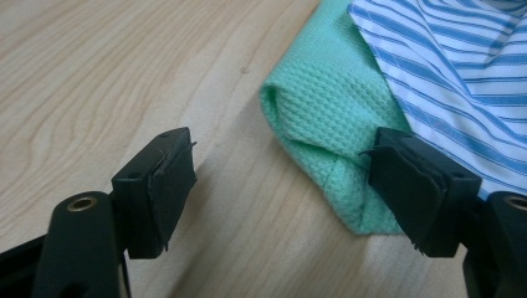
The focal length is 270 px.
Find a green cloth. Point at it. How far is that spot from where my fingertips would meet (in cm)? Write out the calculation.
Where the fingertips would meet: at (287, 153), depth ≈ 11.2 cm
Green cloth: at (329, 117), depth ≈ 9.3 cm
Forward = object depth - fingertip depth = 9.3 - 11.2 = -1.9 cm
Right of the fingertips ≈ 1.3 cm
Down from the fingertips ≈ -1.3 cm
Straight-line distance = sqrt(forward^2 + right^2 + down^2) = sqrt((-1.9)^2 + 1.3^2 + (-1.3)^2) = 2.6 cm
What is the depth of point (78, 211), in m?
0.06
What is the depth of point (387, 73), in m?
0.09
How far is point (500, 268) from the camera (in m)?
0.05
